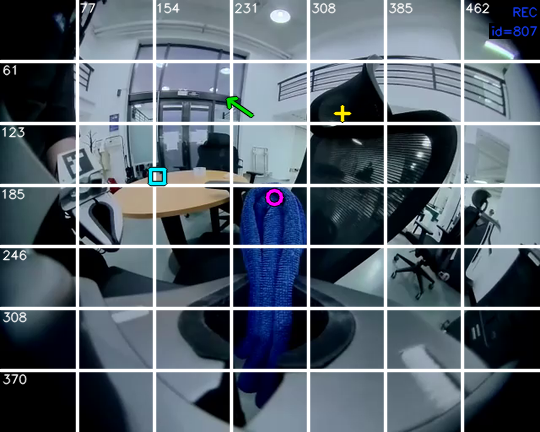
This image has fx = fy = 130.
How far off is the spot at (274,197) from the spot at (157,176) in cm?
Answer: 139.2 cm
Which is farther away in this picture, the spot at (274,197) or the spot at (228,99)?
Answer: the spot at (228,99)
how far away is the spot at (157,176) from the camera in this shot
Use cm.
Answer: 94.6 cm
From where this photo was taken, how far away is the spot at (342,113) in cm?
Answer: 27.0 cm
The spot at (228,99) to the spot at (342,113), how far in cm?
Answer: 479.8 cm
